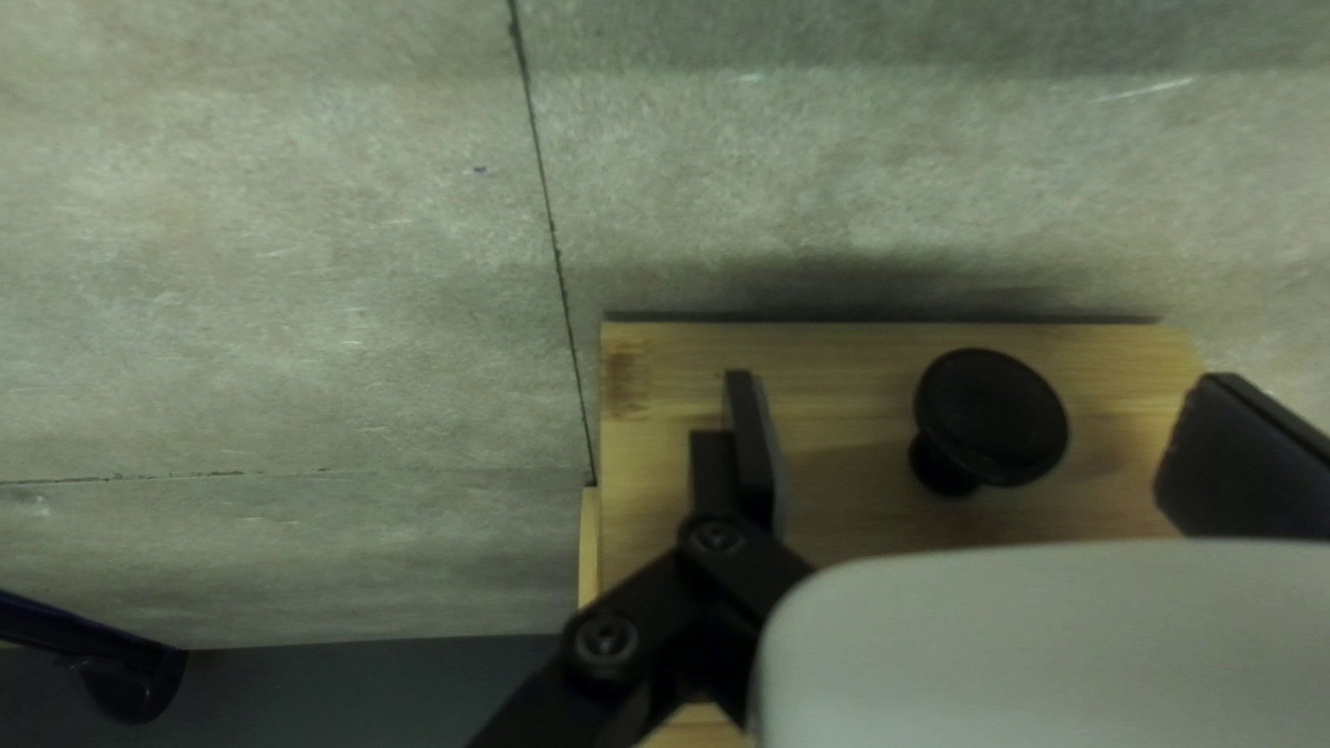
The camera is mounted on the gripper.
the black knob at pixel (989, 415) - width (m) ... 0.032
